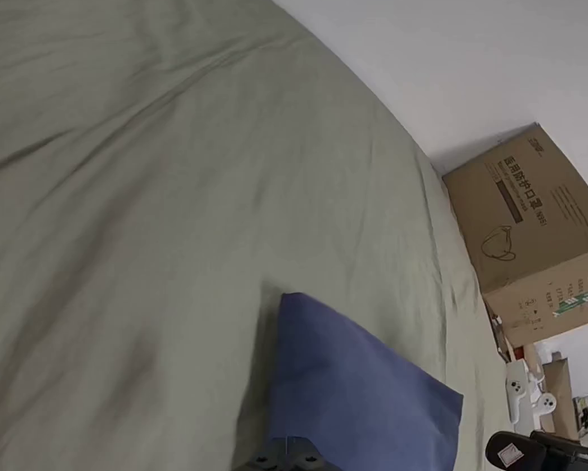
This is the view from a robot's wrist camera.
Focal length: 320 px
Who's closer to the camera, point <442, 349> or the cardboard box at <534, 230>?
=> Point <442, 349>
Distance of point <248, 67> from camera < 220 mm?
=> No
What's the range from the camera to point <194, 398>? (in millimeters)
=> 147 mm
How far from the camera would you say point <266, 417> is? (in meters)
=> 0.171 m
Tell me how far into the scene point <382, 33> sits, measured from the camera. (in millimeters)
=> 896 mm
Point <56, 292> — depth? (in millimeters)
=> 124 mm
